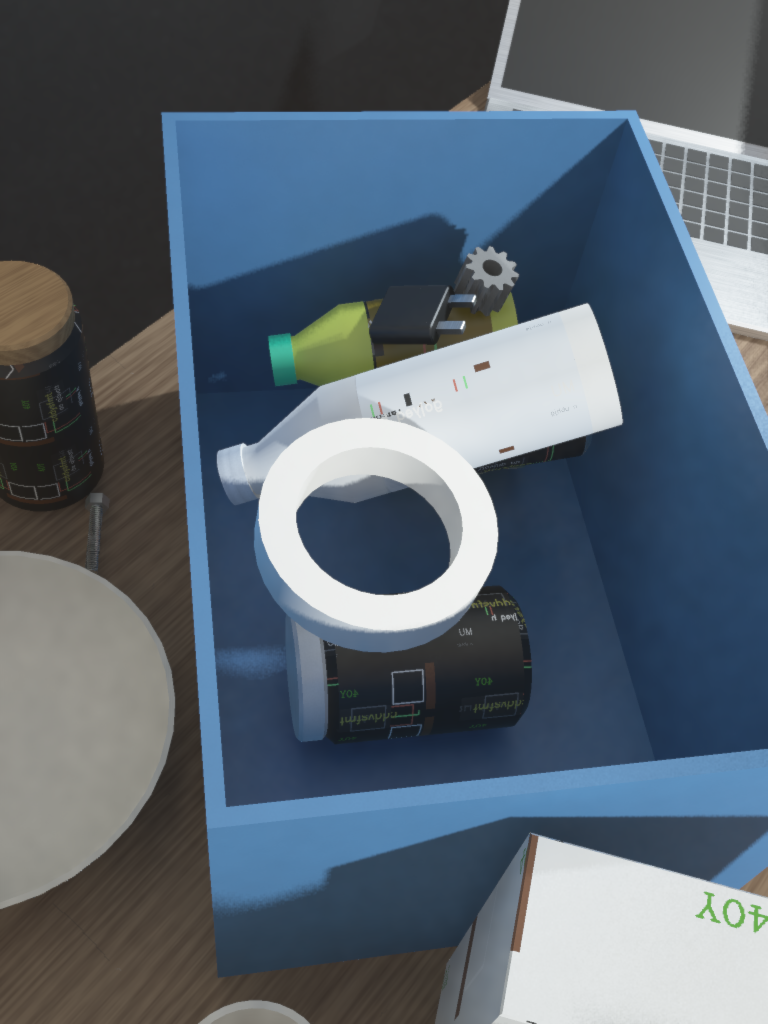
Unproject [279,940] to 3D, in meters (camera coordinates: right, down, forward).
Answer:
(-0.048, 0.195, 0.513)

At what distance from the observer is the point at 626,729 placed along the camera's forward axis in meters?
0.65

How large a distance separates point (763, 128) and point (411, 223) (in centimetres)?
44.3

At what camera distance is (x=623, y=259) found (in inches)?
25.28

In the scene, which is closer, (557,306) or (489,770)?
(489,770)

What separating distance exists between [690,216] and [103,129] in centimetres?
49.6

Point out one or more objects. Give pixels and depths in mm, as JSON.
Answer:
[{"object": "charger", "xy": [418, 315], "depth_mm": 622}]

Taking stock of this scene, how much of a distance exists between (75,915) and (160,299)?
2.454 ft

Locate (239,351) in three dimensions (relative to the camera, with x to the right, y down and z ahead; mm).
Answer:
(-94, -104, 732)

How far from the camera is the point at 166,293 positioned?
3.869 feet

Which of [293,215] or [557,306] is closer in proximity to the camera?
[293,215]

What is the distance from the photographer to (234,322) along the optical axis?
71.0 cm

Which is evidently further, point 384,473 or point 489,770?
point 489,770

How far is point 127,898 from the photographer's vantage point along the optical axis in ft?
1.88

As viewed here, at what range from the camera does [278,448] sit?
0.57m

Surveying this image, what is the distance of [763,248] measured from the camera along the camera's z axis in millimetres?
891

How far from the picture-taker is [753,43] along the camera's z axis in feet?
3.04

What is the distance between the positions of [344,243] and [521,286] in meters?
0.12
